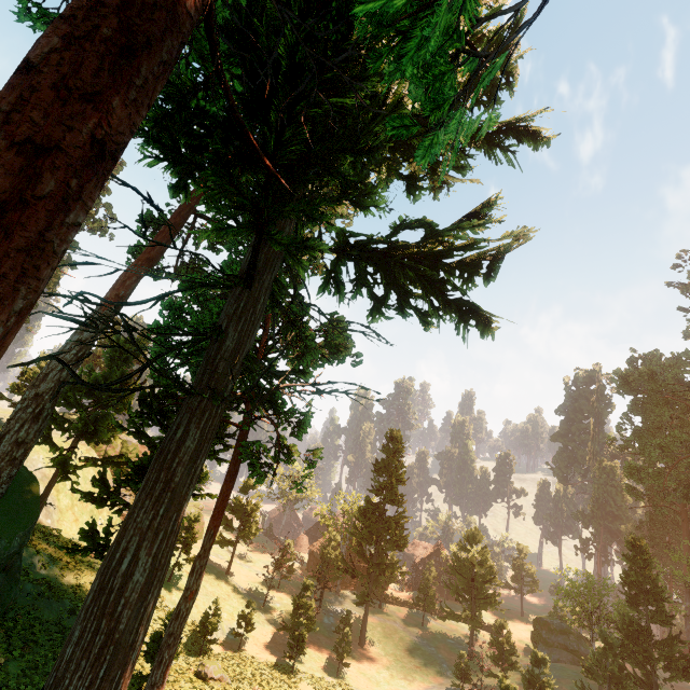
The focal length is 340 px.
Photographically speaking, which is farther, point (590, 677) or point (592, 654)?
point (592, 654)

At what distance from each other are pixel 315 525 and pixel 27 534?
6449 centimetres

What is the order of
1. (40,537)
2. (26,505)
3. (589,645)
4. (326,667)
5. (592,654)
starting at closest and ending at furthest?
(26,505), (40,537), (592,654), (326,667), (589,645)

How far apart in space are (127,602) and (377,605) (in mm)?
53898

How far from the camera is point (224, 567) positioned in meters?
46.8

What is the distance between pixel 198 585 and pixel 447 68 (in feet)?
69.2

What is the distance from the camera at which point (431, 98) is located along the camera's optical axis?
184cm

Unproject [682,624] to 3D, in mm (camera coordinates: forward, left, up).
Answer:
(50531, -49505, -40978)

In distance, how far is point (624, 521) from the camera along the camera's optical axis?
6612 cm

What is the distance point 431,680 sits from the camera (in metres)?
35.8

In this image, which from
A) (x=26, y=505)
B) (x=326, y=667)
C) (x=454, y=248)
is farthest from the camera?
(x=326, y=667)

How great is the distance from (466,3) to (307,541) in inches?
3209

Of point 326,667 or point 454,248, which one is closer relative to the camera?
point 454,248

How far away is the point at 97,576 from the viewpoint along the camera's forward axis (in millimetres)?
8805

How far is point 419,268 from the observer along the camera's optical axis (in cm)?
1596

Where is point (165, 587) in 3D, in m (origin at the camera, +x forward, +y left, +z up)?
(31.58, 16.43, -22.15)

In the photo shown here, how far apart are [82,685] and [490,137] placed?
70.5 ft

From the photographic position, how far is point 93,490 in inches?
1526

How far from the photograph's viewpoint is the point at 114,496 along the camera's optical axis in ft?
69.3

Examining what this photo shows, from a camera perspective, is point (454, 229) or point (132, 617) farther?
point (454, 229)

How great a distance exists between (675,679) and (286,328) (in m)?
39.1

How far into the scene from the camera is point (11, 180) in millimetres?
1381

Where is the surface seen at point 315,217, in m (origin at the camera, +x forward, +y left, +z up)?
(10.89, 0.94, 4.03)
